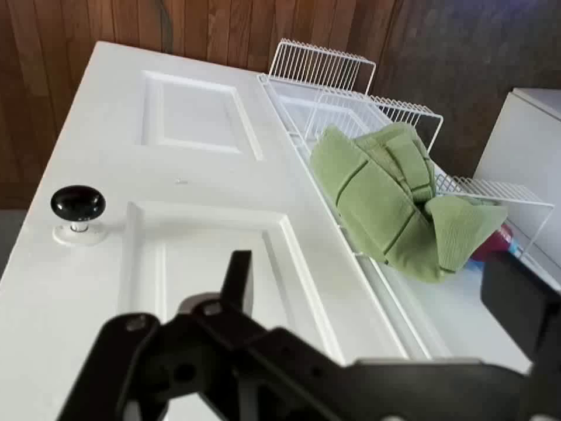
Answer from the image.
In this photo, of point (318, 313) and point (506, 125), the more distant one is point (506, 125).
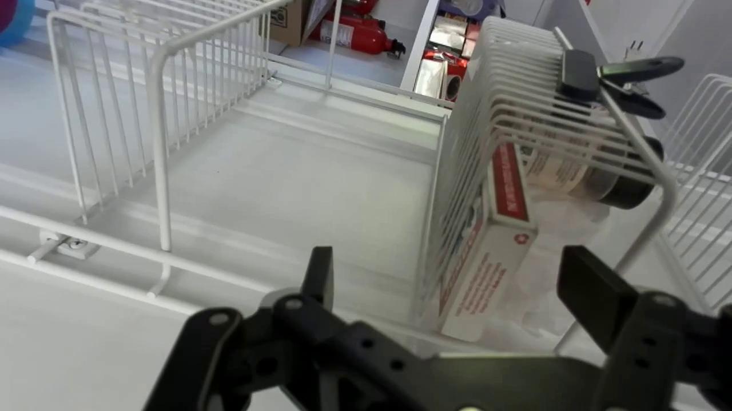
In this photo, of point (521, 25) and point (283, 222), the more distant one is point (521, 25).
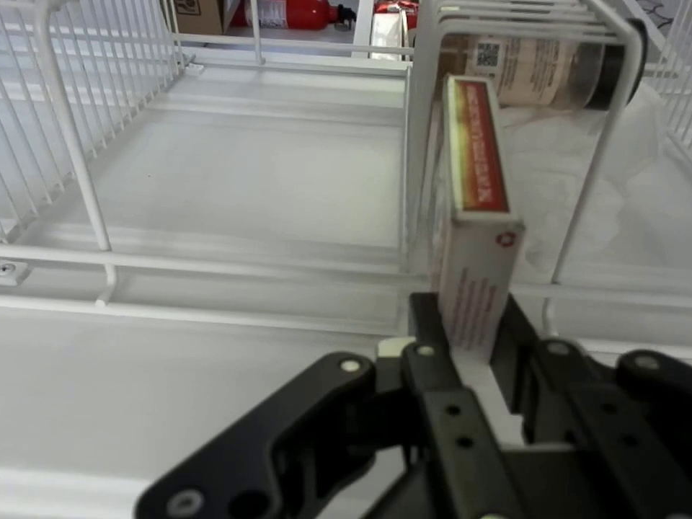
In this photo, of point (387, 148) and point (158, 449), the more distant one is point (387, 148).
